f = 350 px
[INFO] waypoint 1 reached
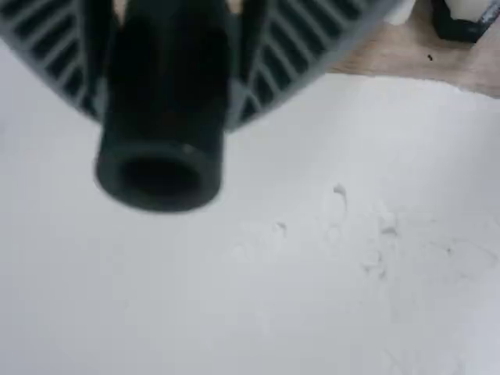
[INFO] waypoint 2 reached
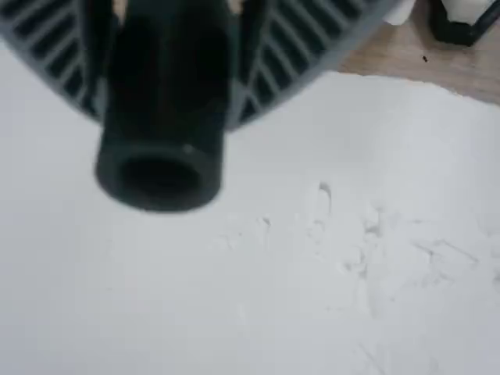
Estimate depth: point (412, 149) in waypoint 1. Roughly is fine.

It's about 23 centimetres away.

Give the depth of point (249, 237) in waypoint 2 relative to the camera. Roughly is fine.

Point (249, 237) in waypoint 2 sits about 24 centimetres away.

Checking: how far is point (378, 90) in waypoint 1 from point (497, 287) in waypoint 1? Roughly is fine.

About 17 centimetres apart.

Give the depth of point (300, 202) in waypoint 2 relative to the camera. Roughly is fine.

23 centimetres or so.

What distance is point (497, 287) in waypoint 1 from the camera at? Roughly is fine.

Its depth is about 25 centimetres.

